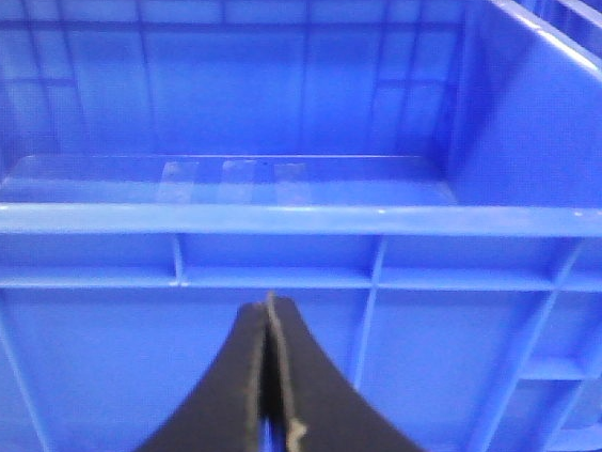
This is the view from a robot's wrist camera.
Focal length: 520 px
Input: Should the hand be moved left or right to match up with the blue bin at [149, 154]?
Output: left
Input: Ignoring left-right and up-down, how far ahead of the fingers along the gripper's pointing direction is the blue bin at [149, 154]?
Output: around 362 millimeters
